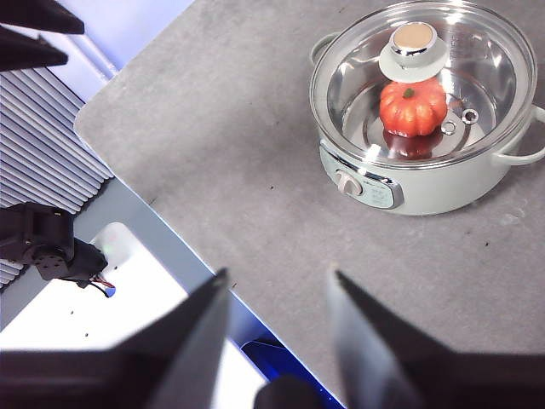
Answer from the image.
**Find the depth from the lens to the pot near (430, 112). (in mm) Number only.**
447

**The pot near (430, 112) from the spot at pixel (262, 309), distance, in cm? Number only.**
32.3

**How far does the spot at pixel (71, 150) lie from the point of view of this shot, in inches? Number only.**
57.5

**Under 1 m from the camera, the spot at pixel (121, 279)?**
Yes

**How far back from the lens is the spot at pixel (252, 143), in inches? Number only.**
25.2

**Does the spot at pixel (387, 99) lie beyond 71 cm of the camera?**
No

